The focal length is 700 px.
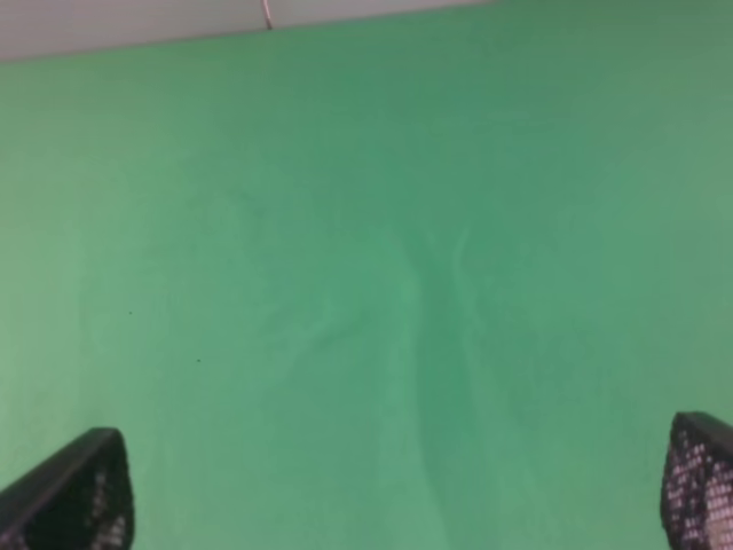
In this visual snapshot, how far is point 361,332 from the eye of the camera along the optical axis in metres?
0.428

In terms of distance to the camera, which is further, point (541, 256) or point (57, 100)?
point (57, 100)

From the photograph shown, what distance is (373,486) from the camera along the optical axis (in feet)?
1.199

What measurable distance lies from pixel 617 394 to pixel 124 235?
0.340 meters

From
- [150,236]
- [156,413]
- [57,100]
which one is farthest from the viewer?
[57,100]

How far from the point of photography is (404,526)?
0.351 metres

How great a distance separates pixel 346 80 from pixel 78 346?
0.309 metres

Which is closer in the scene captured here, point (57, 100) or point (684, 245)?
point (684, 245)

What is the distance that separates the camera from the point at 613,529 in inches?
13.54

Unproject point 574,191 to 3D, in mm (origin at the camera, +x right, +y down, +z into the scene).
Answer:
(145, -59, 495)

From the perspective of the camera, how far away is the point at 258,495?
0.366 m

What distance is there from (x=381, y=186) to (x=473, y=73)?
0.152m

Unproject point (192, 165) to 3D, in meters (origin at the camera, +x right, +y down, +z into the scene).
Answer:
(-0.135, -0.085, 0.537)

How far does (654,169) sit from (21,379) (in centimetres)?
44.3

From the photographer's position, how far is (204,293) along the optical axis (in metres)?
0.456

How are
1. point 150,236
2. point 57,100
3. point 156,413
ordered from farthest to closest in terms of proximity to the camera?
point 57,100, point 150,236, point 156,413

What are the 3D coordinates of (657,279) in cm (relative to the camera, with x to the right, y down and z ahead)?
(18.1, 0.2, 44.1)

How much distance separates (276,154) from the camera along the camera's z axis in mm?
540

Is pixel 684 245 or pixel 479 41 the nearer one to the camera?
pixel 684 245

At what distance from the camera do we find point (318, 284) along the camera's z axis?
45.5 cm

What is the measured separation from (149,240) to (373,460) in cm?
23.0

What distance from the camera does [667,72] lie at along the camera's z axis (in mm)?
574

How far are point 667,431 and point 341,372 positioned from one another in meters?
0.180
